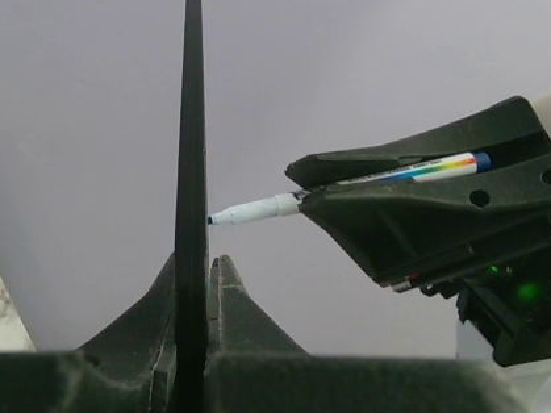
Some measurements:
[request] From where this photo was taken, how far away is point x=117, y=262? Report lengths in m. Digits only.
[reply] 0.707
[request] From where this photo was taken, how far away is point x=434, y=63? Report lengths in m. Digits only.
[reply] 0.716
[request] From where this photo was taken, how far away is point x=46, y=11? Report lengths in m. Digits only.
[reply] 0.676
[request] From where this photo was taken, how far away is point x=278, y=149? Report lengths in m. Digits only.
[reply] 0.710
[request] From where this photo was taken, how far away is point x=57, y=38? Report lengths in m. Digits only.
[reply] 0.680
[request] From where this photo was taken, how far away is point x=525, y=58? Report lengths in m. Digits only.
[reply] 0.723
